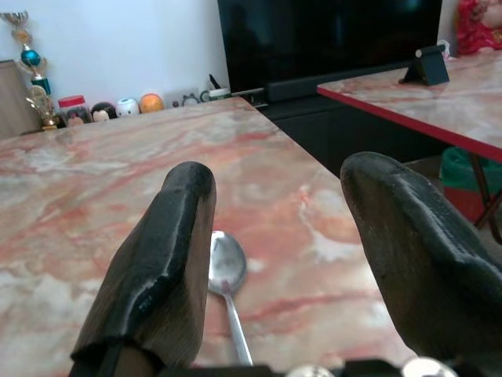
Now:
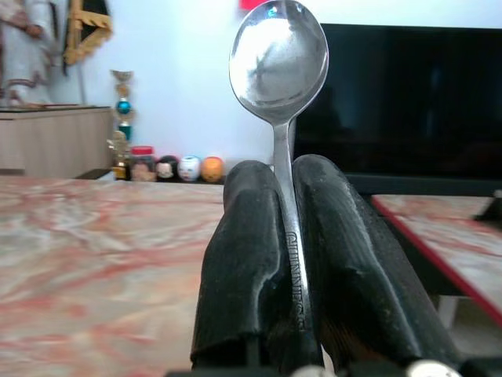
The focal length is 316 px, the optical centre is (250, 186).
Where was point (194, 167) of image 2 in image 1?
[132, 109]
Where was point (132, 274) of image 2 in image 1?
[145, 177]
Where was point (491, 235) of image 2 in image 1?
[416, 88]
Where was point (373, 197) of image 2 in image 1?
[319, 86]
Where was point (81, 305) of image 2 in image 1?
[116, 204]
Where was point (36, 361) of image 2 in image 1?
[110, 237]
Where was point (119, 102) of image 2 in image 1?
[24, 52]
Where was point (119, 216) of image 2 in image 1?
[96, 148]
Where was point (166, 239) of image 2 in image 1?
[156, 151]
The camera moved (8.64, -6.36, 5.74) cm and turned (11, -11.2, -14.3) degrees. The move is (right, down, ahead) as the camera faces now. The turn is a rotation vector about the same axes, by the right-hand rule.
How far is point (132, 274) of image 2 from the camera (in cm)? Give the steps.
Same point in image 1: (145, 177)
Lens distortion: small
With the camera's turn undone = (145, 177) rotated by (-11, 11.2, 14.3) degrees = (207, 219)
Shift in x = 207 − 132 = 75 px
Pixels from centre = 207 − 250 = -43 px
Depth = (focal length × move right − pixels from centre × move ahead) ÷ shift = (316 × 8.64 − (-43) × 5.74) ÷ 75 = (2730.24 − (-246.82)) ÷ 75 = 2977.06 ÷ 75 = 39.7 cm
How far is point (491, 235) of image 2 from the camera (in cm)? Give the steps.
Same point in image 1: (416, 88)
Lens distortion: small
With the camera's turn undone = (416, 88) rotated by (-11, 11.2, 14.3) degrees = (512, 198)
Shift in y = 198 − 235 = -37 px
Pixels from centre = 198 − 186 = 12 px
Depth = (focal length × move down − pixels from centre × move ahead) ÷ shift = (316 × (-6.36) − 12 × 5.74) ÷ (-37) = (-2009.76 − 68.88) ÷ (-37) = -2078.64 ÷ (-37) = 56.2 cm
